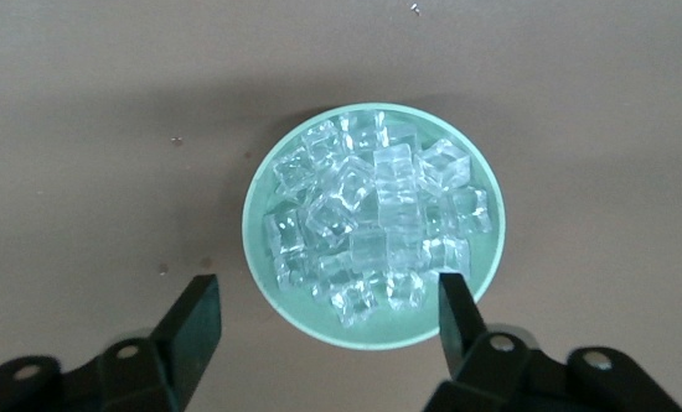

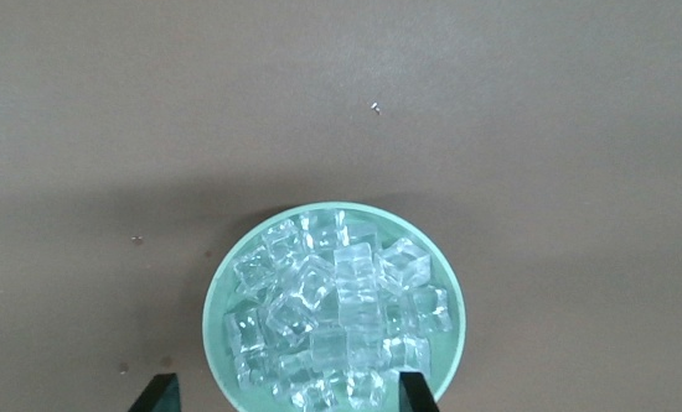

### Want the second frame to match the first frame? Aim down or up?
Down

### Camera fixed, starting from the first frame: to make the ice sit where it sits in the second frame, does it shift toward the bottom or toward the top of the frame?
Toward the bottom

